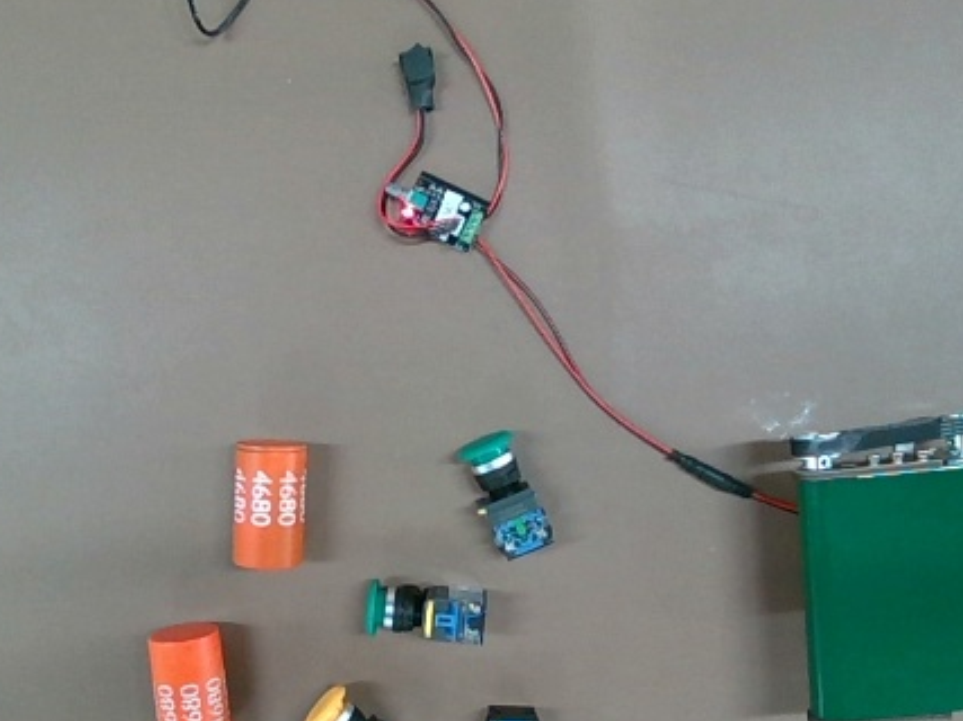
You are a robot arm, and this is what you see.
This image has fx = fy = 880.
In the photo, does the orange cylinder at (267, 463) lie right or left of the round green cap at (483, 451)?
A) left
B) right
A) left
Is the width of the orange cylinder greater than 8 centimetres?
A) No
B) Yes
A) No
